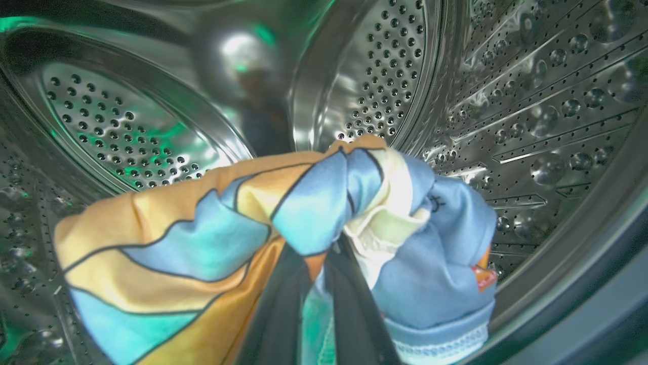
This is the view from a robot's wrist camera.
<question>please estimate depth for pixel (549, 146)
[inches] Roughly is fine.</question>
<answer>8</answer>
<question>Does pixel (300, 40) fall at a range of less than 30 inches from the camera? Write 1 for yes and 0 for no.</question>
<answer>1</answer>
<question>i need the depth for pixel (529, 235)
[inches] Roughly is fine.</question>
<answer>8</answer>
